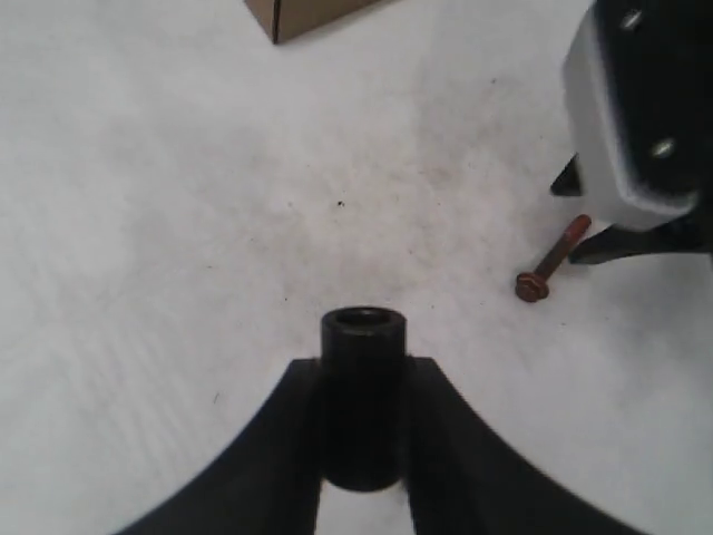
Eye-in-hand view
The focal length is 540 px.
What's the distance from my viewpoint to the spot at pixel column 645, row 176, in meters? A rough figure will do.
0.18

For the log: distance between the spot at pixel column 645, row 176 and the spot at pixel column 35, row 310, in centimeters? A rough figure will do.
29

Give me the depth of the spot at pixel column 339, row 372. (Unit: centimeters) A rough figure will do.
11

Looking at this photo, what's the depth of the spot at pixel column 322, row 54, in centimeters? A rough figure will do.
38

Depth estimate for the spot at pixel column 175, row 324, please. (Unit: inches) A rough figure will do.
12

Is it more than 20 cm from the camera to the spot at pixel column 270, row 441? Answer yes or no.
No.

